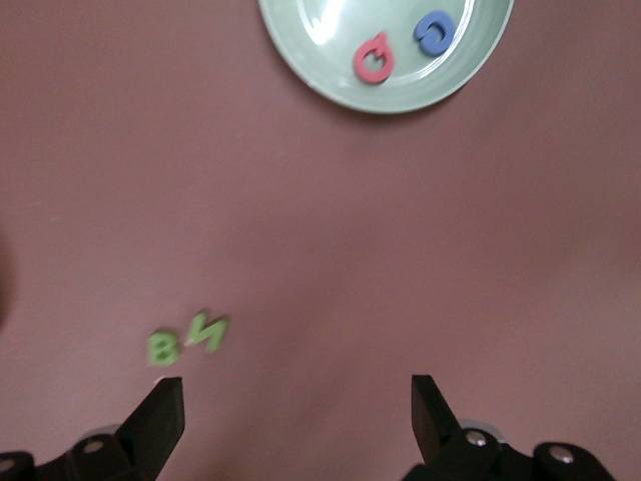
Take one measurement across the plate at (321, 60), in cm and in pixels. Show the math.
Physical size ~ 16.3 cm
Edges: (281, 57), (489, 57)
Size in pixels = 489 - 281 = 208 px
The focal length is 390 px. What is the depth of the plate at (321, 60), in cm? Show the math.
Distance = focal length * physical size / size in pixels = 390 * 16.3 / 208 = 30.6 cm
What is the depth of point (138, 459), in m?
0.113
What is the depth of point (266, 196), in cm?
34.3
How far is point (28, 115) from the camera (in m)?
0.315
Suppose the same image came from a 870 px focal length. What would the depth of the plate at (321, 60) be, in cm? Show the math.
Distance = focal length * physical size / size in pixels = 870 * 16.3 / 208 = 68.2 cm
